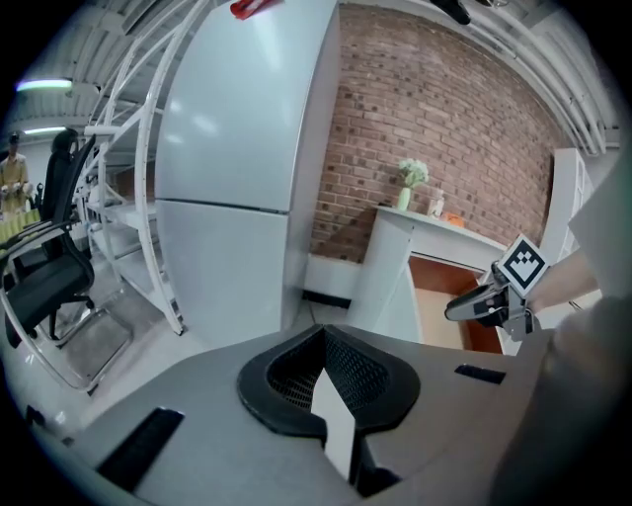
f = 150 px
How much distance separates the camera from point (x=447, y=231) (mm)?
303 mm.

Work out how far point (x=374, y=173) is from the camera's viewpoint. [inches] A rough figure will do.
30 in.

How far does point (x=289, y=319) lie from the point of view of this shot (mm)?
640 mm.

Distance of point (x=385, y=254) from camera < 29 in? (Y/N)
Y.

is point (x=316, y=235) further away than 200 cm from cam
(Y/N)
N.

